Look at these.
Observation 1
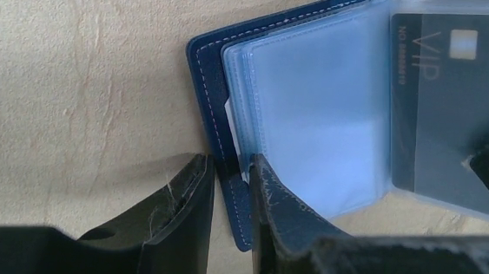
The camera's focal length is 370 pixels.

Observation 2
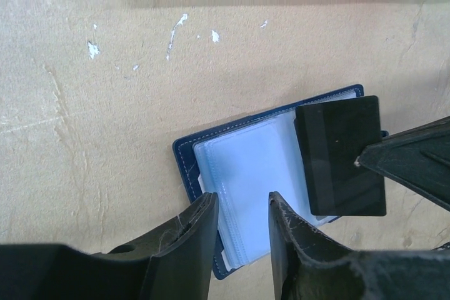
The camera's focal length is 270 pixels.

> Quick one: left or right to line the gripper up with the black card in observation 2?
right
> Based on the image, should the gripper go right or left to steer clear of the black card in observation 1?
left
